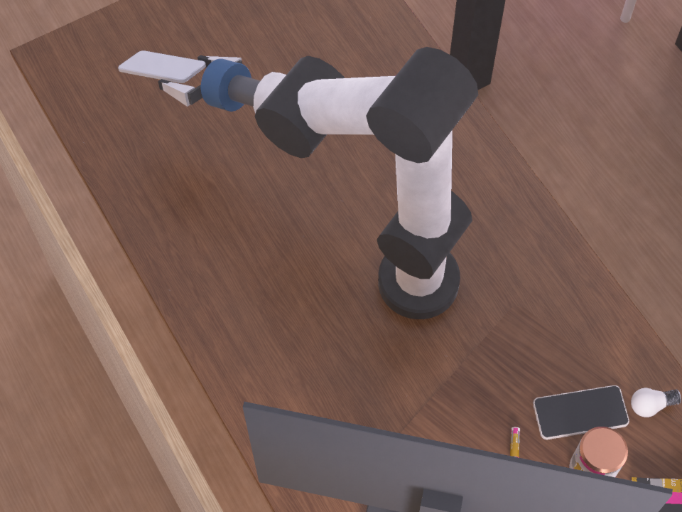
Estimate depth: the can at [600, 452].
1.94m
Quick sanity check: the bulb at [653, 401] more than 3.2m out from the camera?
no
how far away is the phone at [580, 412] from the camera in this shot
2.08m
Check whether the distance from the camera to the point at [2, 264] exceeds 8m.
no
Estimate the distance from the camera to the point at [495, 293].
2.19m
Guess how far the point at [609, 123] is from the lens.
3.40m
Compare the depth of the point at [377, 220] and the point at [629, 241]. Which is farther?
the point at [629, 241]
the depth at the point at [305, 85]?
1.90m
